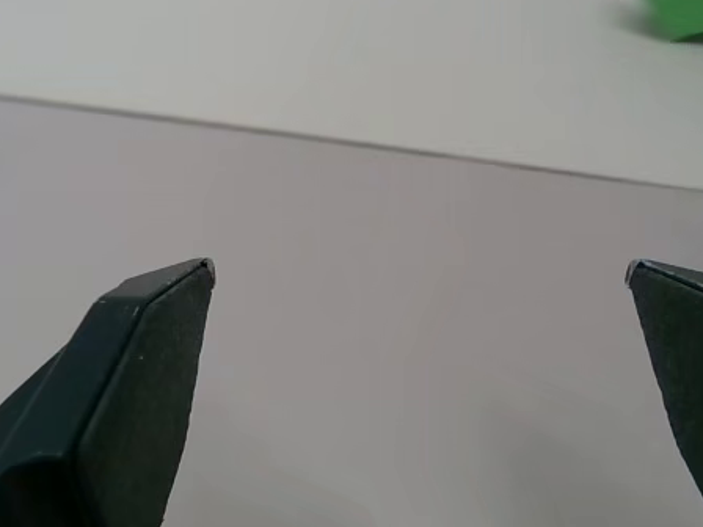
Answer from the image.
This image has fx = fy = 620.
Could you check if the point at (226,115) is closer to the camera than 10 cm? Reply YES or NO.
NO
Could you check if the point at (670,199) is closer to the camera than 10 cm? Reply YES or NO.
NO
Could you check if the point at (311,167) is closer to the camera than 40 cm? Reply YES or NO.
YES
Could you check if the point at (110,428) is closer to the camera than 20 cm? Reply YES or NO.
YES
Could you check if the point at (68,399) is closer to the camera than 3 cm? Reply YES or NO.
NO
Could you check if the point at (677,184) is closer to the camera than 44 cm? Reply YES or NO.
YES
